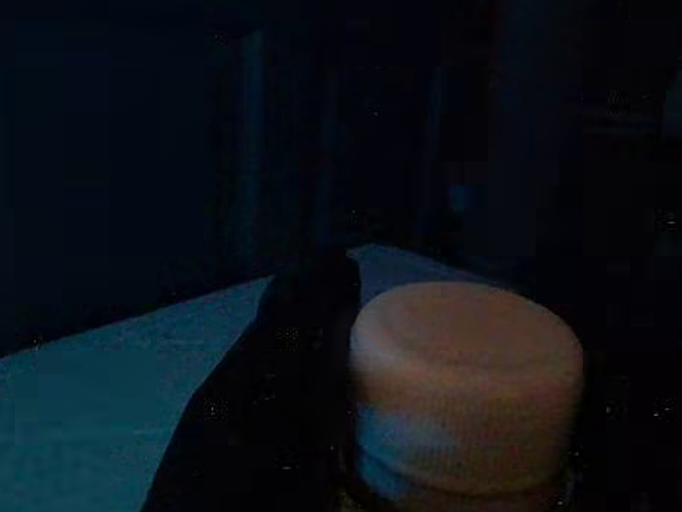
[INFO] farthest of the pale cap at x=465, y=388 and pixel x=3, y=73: pixel x=3, y=73
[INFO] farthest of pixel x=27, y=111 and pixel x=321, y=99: pixel x=321, y=99
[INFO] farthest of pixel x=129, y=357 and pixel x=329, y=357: pixel x=129, y=357
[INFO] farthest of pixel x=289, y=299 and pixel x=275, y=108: pixel x=275, y=108
